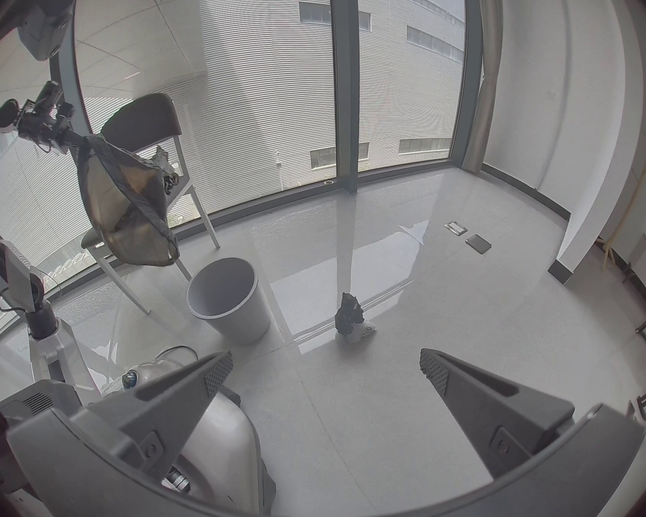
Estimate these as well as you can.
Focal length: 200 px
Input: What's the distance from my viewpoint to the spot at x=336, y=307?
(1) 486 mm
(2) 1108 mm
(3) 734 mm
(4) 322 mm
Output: (3)
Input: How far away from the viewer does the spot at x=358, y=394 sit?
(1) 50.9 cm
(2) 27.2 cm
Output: (1)
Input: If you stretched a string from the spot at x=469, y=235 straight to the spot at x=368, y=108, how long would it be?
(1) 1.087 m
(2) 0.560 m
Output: (1)
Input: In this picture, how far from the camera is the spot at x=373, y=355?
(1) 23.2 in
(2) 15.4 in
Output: (1)
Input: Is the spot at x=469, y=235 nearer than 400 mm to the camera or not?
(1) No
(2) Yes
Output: (1)
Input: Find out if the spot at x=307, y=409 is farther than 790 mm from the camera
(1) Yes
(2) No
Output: (2)
